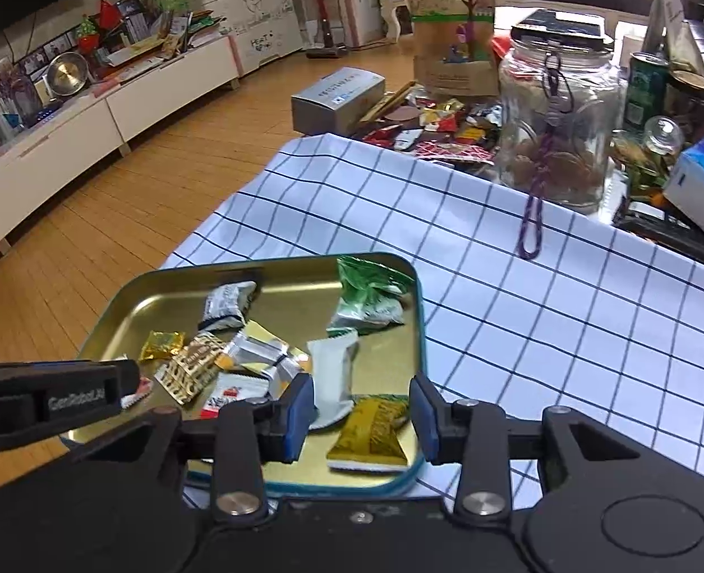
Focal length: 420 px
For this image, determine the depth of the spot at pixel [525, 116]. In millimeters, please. About 347 mm.
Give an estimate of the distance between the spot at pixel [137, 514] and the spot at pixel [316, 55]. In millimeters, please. roughly 2548 mm
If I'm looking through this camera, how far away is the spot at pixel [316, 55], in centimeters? 218.3 cm, roughly.
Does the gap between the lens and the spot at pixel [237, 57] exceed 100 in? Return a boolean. false
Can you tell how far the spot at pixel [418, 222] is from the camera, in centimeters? 39.0 cm or so.
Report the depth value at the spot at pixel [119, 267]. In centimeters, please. 101.9 cm or so.
